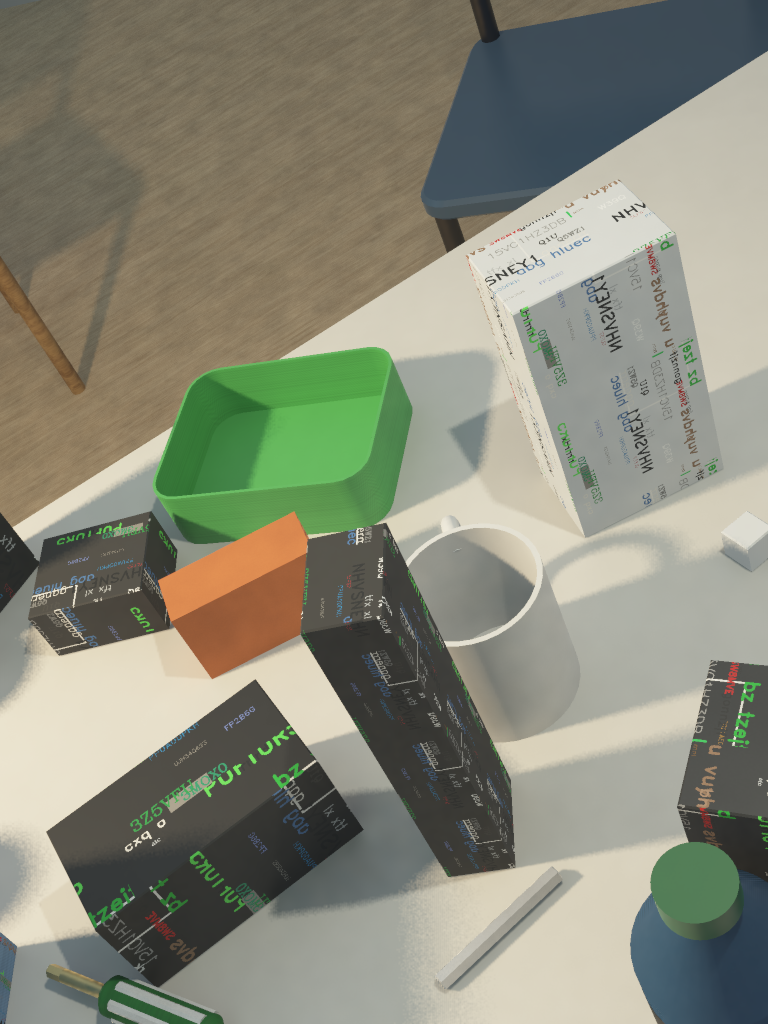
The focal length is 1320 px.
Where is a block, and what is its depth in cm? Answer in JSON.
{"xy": [241, 596], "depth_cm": 77.5}
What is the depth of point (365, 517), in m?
0.85
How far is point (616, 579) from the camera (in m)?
0.76
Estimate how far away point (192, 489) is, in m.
0.93
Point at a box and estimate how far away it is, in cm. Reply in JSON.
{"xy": [407, 697], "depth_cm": 55.5}
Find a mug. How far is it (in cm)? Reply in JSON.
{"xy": [483, 598], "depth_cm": 74.2}
